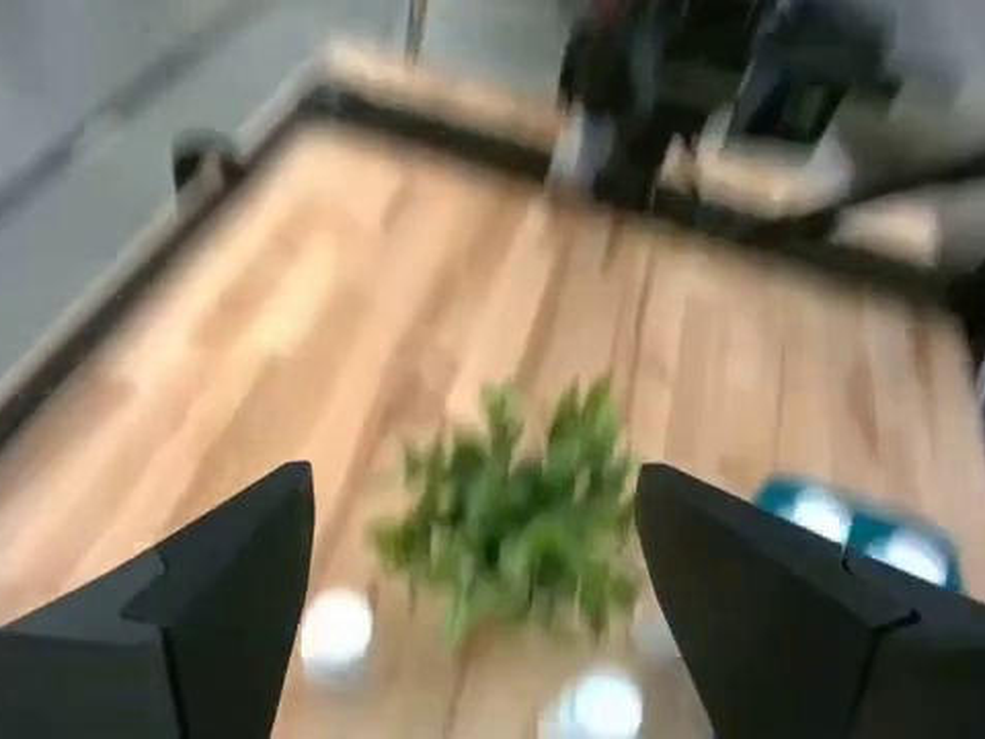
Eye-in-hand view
Prompt: Figure out the distance from the fingertips to the bottle at pixel (337, 629). In centimeters, please.
Response: Something like 26.9 cm.

Prompt: left/right distance from the fingertips to the plant at pixel (526, 512)
In centimeters, please.
Response: It comes to 4.6 cm right.

Prompt: you need to point at the plant at pixel (526, 512) - up or down in your camera picture?
Response: Down from the camera's view.

Prompt: Along the gripper's forward direction, how far do the fingertips have left to the plant at pixel (526, 512), in centimeters?
Response: Still 20.9 cm.

